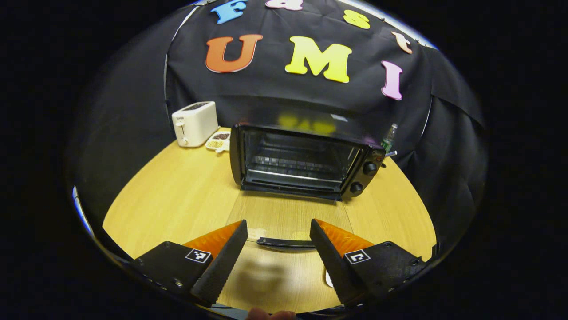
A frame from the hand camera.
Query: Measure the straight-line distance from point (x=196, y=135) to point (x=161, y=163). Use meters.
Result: ~0.172m
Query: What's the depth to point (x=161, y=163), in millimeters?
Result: ~344mm
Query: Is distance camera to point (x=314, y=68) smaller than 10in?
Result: no
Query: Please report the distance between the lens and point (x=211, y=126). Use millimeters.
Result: ~514mm
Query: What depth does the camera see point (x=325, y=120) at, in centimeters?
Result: ~31.2cm
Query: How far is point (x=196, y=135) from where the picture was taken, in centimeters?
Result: ~42.0cm
